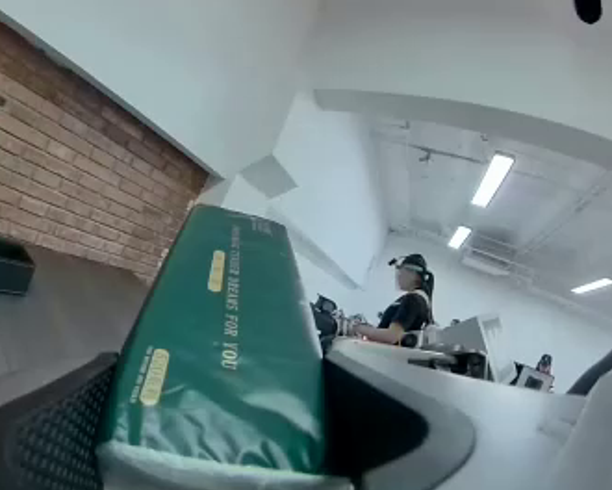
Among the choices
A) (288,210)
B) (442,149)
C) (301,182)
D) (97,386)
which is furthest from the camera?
(442,149)

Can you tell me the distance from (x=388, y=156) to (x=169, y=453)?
419.0cm

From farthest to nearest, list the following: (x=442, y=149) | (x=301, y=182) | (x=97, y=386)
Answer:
(x=442, y=149) → (x=301, y=182) → (x=97, y=386)

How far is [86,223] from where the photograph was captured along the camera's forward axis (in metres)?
0.93

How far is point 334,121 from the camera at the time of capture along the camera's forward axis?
2013 mm

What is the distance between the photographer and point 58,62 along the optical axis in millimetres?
605

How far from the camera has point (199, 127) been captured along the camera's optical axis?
1155 millimetres

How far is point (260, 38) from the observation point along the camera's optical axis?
1.31 meters

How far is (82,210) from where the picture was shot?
2.934 feet

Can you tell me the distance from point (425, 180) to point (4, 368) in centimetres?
467.3

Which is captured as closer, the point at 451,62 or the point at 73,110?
the point at 73,110

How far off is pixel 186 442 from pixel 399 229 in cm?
649.2

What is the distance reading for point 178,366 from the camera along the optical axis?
0.09m

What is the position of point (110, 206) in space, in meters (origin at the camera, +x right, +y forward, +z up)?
(-0.843, 1.010, 0.163)

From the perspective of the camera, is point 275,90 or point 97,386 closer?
point 97,386

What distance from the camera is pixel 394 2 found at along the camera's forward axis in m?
1.50

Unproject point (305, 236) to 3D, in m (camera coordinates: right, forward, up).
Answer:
(-0.005, 2.596, 0.075)

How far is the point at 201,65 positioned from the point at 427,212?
16.018 ft

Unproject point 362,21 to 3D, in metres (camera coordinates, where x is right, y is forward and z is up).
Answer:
(0.449, 1.543, 1.394)

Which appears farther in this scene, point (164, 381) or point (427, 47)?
point (427, 47)

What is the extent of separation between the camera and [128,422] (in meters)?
0.07

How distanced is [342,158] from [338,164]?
0.301 feet

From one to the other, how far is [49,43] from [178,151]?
0.79m
